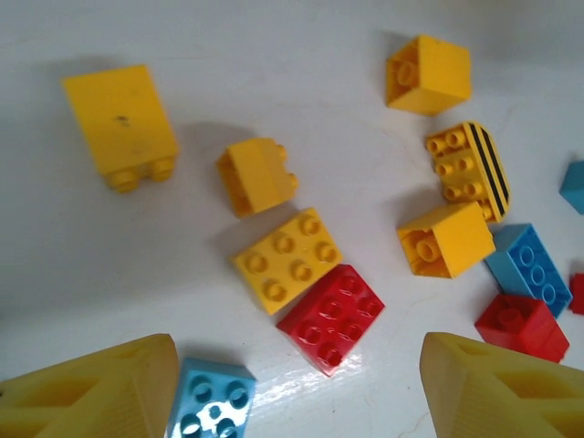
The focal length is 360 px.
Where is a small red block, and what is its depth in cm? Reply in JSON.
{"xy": [520, 326], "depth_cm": 21.6}
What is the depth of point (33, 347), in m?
0.147
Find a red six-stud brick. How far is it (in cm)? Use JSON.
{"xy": [330, 318], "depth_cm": 17.6}
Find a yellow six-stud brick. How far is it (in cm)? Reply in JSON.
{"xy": [287, 260], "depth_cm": 17.2}
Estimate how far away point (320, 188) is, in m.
0.204
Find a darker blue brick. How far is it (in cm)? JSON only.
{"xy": [529, 267], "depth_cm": 23.5}
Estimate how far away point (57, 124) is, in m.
0.158
